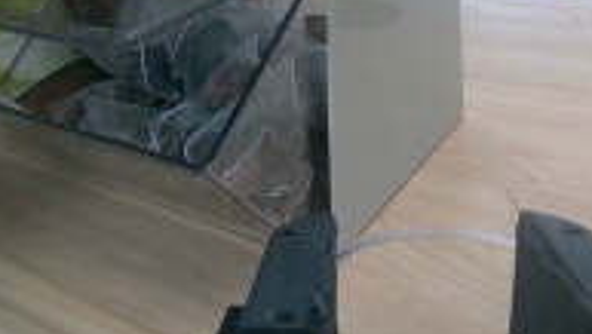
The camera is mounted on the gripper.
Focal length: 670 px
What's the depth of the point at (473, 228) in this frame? around 28.2 centimetres
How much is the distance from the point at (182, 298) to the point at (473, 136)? around 16.6 centimetres
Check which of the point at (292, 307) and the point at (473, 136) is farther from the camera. the point at (473, 136)
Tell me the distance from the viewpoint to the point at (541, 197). around 29.0 centimetres
